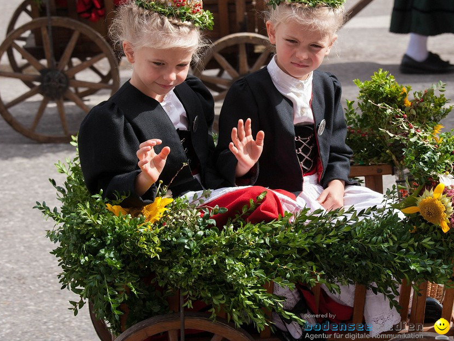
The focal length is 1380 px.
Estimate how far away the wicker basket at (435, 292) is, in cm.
456.6
